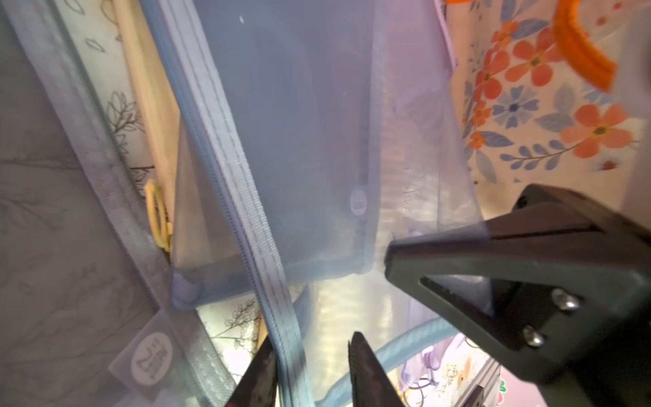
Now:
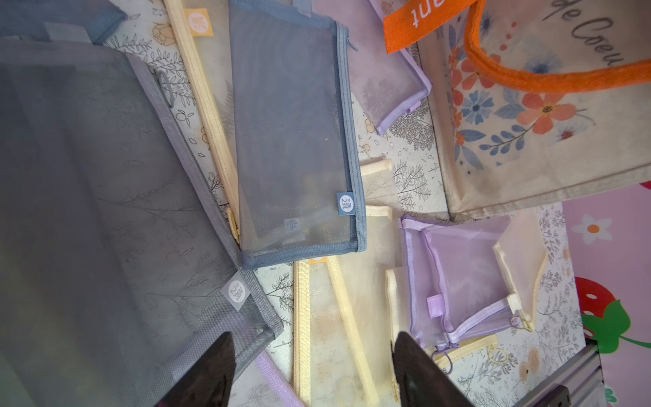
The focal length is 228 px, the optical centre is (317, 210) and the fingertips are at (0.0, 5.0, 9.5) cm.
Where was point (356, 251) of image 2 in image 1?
[358, 273]
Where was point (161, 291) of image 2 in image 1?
out of view
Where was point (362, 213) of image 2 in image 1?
[375, 216]
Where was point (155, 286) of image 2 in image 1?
out of view
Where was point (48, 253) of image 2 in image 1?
out of view
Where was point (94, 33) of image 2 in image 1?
out of view
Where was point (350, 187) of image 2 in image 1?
[365, 180]
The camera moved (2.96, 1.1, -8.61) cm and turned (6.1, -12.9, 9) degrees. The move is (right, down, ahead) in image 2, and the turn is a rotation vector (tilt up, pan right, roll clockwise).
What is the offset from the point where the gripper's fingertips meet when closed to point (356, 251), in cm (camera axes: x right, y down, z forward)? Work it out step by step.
Same point in image 1: (358, 273)
Lens distortion: small
Corrected for the turn = (358, 273) rotated by (-6.1, 12.9, -9) degrees = (430, 294)
Parallax in x = 430 - 356 = 74 px
Pixels from centre = 430 - 317 = 113 px
Depth = (focal length * move right - pixels from centre * move ahead) / parallax = (228 * 2.96 - 113 * (-8.61)) / 74 = (674.88 - (-972.93)) / 74 = 1647.81 / 74 = 22.3 cm
Right of the camera: about 3.7 cm
Down from the camera: about 3.8 cm
From the fingertips = (right, down, depth) - fingertips = (3.7, 3.8, 22.3) - (0.0, 5.0, 9.5) = (3.7, -1.2, 12.8) cm
Would the fingertips close on that exact spot? no
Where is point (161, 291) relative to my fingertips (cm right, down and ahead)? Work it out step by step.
Same point in image 1: out of view, so can't triangulate
Estimated depth: about 16.5 cm
Right of the camera: about -11.3 cm
Down from the camera: about 5.4 cm
From the fingertips = (right, down, depth) - fingertips = (-11.3, 5.4, 16.5) - (0.0, 5.0, 9.5) = (-11.3, 0.4, 7.0) cm
Would the fingertips close on that exact spot? no
